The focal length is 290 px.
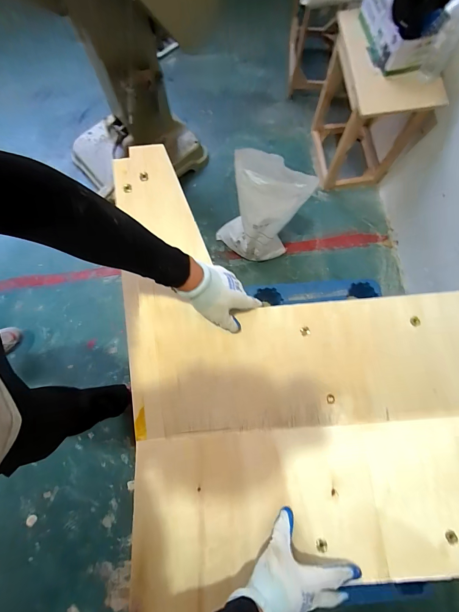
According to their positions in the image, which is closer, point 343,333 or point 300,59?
point 343,333

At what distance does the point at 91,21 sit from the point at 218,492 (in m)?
1.293

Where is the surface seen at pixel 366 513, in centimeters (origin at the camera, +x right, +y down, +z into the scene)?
(22.0, 33.4, 45.4)

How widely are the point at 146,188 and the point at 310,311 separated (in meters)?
0.391

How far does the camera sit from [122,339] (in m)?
1.330

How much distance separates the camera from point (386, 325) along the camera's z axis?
20.75 inches

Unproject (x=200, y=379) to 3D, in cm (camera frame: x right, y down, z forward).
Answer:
(-5.3, 13.7, 53.0)

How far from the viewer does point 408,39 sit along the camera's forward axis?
943mm

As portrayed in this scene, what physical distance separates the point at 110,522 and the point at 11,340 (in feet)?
2.771

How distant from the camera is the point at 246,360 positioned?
1.747ft

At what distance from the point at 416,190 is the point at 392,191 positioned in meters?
0.107

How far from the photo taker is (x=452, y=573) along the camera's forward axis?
16.40 inches

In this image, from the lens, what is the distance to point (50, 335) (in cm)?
132.4

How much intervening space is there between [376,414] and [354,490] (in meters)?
0.129

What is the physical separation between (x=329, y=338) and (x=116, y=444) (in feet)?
3.653

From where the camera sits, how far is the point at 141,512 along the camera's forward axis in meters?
0.479

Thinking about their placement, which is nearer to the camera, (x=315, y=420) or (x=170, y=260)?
(x=170, y=260)

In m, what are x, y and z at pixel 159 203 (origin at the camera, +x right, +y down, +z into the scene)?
(-0.134, -0.196, 0.567)

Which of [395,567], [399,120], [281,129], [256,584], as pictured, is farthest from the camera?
[281,129]

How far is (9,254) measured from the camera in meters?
1.412

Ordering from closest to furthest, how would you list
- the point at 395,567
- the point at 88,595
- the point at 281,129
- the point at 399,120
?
the point at 395,567 < the point at 88,595 < the point at 399,120 < the point at 281,129

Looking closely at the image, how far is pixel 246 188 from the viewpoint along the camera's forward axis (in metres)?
1.070

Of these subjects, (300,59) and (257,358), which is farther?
(300,59)
